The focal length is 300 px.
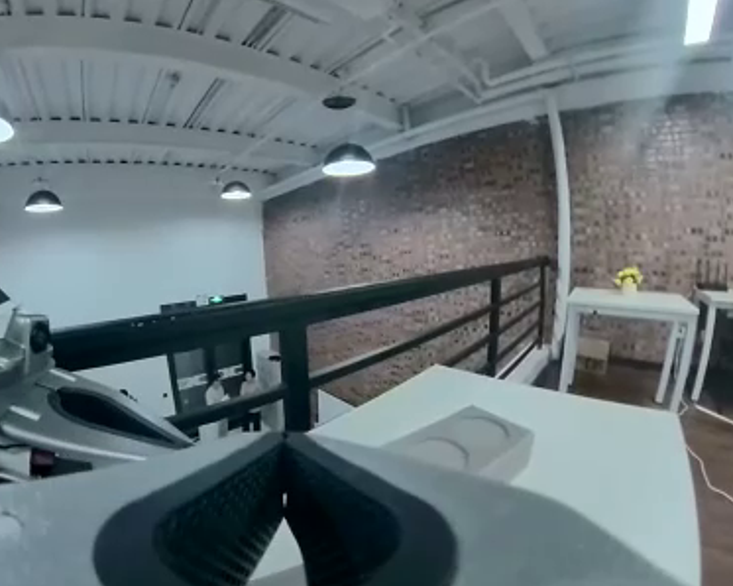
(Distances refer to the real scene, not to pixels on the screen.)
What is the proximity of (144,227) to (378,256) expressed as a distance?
374.9 centimetres

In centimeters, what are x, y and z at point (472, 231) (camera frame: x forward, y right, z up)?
(331.0, 118.6, 67.1)

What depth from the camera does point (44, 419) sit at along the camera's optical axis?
7.5cm

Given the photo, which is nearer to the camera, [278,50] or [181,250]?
[278,50]

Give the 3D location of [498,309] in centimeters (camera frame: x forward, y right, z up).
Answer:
(171.5, 75.5, -9.5)

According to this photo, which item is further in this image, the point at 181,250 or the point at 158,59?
the point at 181,250

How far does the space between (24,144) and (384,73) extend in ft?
13.629

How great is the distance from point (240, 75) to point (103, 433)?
275.3 cm

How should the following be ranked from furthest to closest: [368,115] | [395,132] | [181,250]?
[181,250] → [395,132] → [368,115]

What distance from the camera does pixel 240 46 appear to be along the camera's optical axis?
1855 mm

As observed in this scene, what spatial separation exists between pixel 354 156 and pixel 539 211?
1.883 metres

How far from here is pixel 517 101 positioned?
2642 mm

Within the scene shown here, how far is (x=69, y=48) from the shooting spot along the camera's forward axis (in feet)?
3.154

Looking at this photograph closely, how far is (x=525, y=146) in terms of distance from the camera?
2832 millimetres

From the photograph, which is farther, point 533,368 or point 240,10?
point 533,368

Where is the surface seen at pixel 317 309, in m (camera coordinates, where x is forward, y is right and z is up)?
(0.711, -0.117, -0.041)

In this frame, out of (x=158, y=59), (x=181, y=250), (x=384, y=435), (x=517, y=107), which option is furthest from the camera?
(x=181, y=250)

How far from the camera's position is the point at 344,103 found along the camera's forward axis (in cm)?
226.0

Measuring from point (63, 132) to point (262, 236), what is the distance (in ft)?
12.526

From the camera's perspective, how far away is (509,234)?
10.047ft

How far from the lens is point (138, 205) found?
3739 millimetres

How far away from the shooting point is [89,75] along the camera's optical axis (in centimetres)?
153.5

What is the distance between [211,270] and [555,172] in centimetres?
513.1
